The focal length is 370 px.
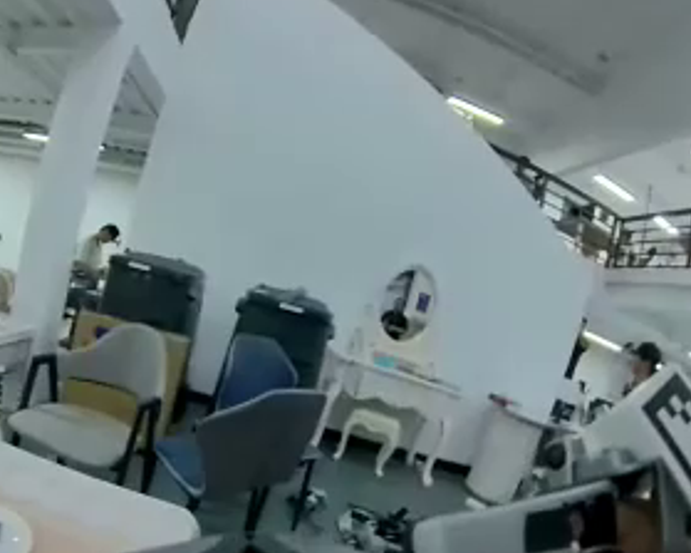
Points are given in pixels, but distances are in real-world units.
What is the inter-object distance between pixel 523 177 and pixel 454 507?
438.5 centimetres

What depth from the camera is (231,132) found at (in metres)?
2.71

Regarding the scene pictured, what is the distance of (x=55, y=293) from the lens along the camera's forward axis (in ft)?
5.53

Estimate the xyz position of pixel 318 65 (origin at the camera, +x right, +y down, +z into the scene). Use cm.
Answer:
(-14.9, -165.0, 285.8)

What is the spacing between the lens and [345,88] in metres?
2.90

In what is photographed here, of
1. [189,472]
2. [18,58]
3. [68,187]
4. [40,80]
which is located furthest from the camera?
[40,80]

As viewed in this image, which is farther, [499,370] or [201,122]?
[499,370]

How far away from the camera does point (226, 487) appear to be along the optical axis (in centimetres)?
94.9

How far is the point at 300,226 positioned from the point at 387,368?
3.897 feet

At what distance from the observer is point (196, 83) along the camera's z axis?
8.753 feet

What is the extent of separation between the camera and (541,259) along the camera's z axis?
3.23m

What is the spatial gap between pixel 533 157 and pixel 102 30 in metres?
7.08

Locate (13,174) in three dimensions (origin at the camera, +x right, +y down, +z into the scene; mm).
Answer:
(-4153, -1566, 3701)

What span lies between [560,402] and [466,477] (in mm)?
1148

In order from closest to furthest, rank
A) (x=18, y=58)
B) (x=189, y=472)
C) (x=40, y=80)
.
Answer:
(x=189, y=472) → (x=18, y=58) → (x=40, y=80)

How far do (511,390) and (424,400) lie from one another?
1.06 metres

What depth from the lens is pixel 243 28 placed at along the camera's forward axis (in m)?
2.75

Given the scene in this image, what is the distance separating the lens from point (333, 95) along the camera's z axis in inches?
113.14

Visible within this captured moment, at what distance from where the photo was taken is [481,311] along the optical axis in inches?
121.25

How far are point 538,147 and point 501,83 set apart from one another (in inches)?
51.92

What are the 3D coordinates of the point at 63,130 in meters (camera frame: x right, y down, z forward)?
(-1.462, -0.880, 1.657)

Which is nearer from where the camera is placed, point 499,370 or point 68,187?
point 68,187

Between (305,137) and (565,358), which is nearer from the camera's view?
(305,137)
